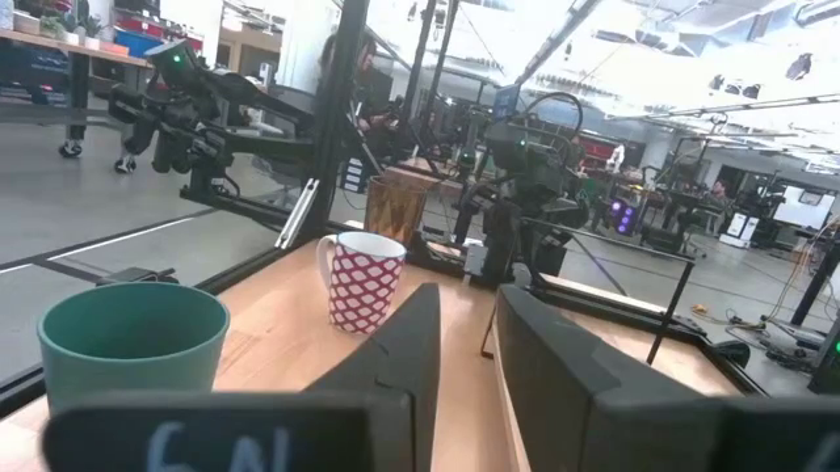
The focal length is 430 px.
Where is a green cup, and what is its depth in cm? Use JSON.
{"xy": [133, 334], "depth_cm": 26.8}
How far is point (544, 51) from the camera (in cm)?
430.0
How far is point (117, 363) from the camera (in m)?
0.205
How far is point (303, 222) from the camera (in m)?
0.802
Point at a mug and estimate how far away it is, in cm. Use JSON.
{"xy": [360, 274], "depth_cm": 48.3}
